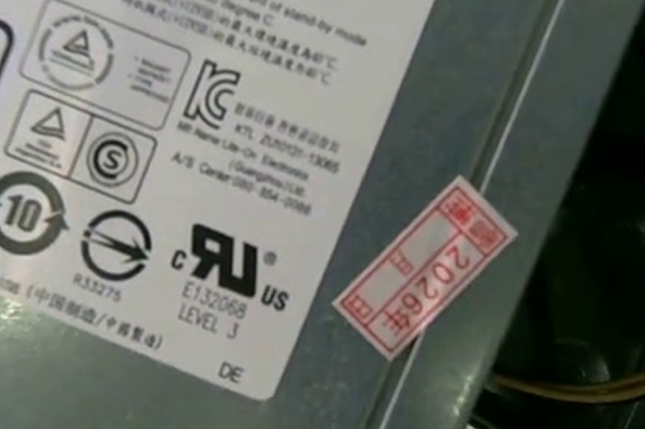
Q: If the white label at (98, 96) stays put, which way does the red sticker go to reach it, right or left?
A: Left
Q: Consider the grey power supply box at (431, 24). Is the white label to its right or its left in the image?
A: Left
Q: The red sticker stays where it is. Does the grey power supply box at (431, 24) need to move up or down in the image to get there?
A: Down
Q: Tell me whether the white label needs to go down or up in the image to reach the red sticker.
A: Down
